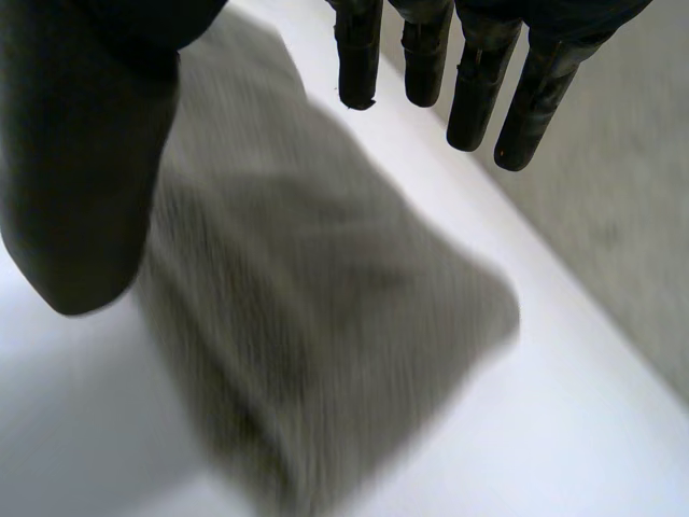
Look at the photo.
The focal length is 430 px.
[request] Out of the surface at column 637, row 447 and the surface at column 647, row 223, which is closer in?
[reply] the surface at column 637, row 447
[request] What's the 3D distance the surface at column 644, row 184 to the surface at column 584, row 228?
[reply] 8.8cm
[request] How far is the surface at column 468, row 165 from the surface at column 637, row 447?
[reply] 41.1cm
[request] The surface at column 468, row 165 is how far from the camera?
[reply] 63.5cm
